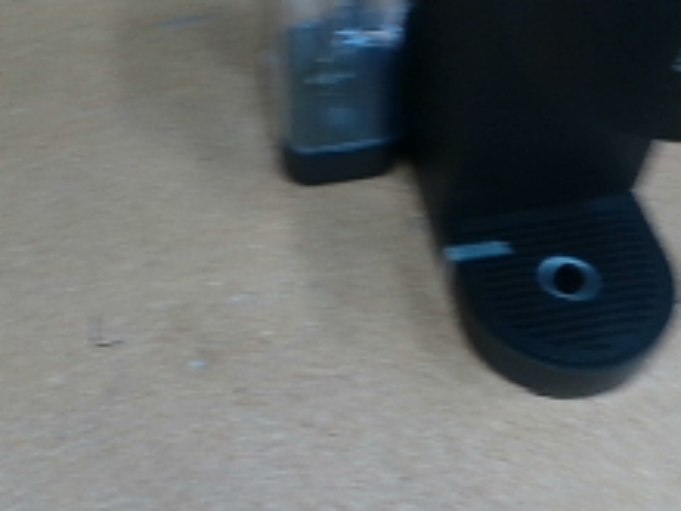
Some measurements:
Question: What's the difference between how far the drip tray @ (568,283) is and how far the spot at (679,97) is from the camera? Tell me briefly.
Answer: Close to 19 centimetres.

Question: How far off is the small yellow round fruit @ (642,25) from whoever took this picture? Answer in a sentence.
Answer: I'd need a view that shows the small yellow round fruit, and this one doesn't.

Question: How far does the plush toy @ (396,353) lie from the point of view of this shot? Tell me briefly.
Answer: I don't see any plush toy in this image.

